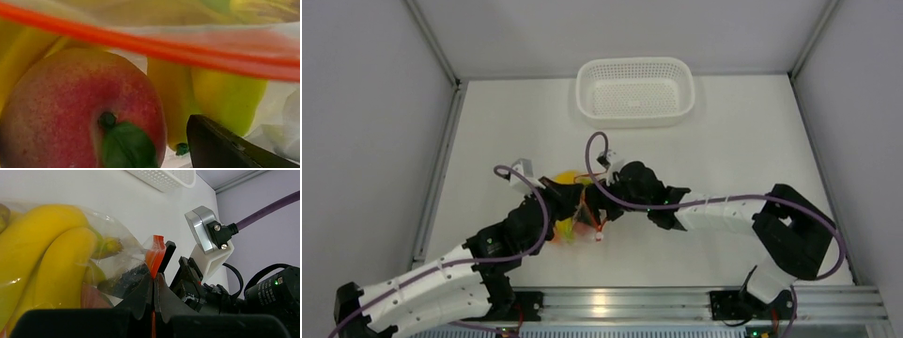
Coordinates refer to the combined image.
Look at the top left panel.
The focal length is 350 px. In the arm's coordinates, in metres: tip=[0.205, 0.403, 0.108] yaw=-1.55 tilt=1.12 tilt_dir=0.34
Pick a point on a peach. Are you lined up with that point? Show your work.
Peach: pixel (77, 148)
Where the gripper would land if lowered vertically: (90, 122)
Gap right in the image ≈ 0.008 m, ignoring height (the point only appears left of the landing spot because of the viewpoint)
Gap up in the image ≈ -0.009 m
Image right, in the arm's axes = (cos(yaw), sin(yaw)) = (cos(-1.55), sin(-1.55)) = (0.021, -1.000)
Image up, in the arm's axes = (-sin(yaw), cos(yaw)) = (1.000, 0.021)
Move = gap right · image right + gap up · image up = 0.008 · (0.021, -1.000) + (-0.009) · (1.000, 0.021) = (-0.009, -0.008) m
New position = tip + move = (0.205, 0.403) + (-0.009, -0.008) = (0.196, 0.395) m
Distance to move = √((-0.009)² + (-0.008)²) = 0.012 m
Lined up (within 0.02 m)? 0.012 < 0.02, so yes
